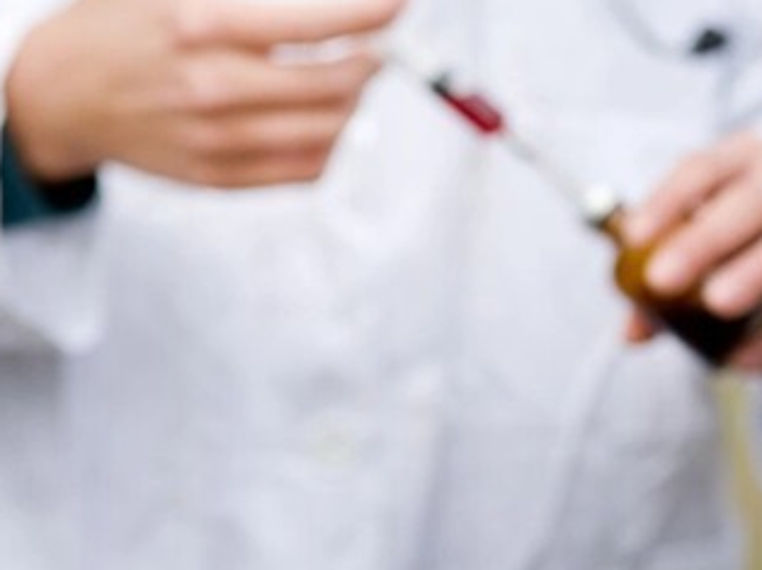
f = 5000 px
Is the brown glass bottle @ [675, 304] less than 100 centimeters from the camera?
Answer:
no
